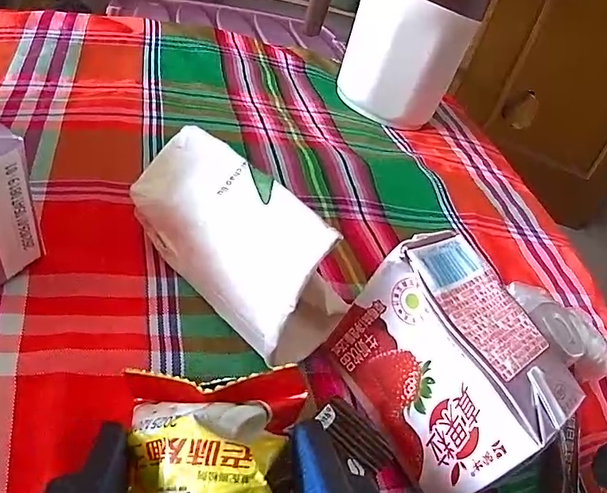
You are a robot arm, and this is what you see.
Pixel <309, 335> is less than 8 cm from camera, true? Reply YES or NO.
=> NO
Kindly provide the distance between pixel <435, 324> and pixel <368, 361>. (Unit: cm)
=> 3.1 cm
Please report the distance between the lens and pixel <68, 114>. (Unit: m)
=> 0.228 m
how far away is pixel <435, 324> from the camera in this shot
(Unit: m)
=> 0.131 m
